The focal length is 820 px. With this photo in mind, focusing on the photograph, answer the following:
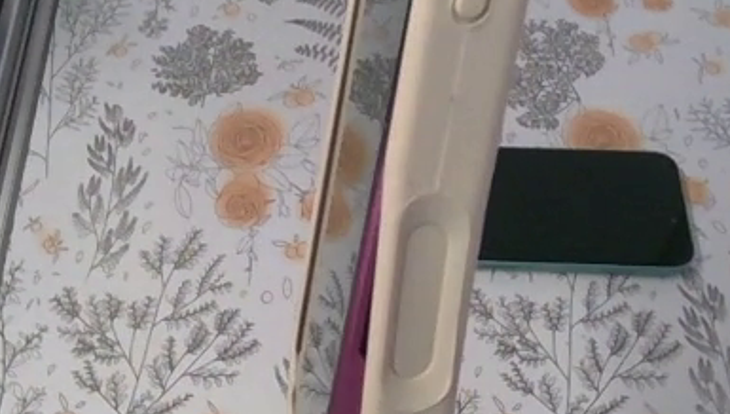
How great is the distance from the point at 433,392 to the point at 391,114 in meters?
0.030

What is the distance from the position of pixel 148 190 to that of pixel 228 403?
0.126 metres

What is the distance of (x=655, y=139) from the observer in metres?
0.463

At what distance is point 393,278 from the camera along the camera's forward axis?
0.282 ft

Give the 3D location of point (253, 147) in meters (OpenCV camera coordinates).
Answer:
(-0.062, -0.032, 0.447)

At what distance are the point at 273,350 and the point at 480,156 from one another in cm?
31.7

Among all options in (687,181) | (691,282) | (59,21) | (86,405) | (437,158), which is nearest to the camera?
(437,158)

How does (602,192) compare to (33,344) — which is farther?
(602,192)

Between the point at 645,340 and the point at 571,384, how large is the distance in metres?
0.045

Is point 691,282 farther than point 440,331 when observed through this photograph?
Yes

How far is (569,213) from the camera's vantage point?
42.7 centimetres

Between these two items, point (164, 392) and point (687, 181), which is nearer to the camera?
point (164, 392)

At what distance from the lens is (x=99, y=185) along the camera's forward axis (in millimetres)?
430

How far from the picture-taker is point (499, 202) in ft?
1.406

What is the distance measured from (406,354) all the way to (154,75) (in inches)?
16.24

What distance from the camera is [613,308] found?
1.340 ft

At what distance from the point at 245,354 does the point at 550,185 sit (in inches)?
7.13

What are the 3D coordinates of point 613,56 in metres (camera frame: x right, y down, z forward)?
(0.144, -0.087, 0.492)

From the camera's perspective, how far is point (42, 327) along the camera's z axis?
386 mm

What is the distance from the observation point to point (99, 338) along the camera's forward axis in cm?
38.5

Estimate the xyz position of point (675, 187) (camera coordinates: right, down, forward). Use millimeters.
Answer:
(160, -10, 435)

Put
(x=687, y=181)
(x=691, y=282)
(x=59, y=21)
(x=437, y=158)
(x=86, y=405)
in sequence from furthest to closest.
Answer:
(x=59, y=21), (x=687, y=181), (x=691, y=282), (x=86, y=405), (x=437, y=158)

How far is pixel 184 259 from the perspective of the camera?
1.344 feet
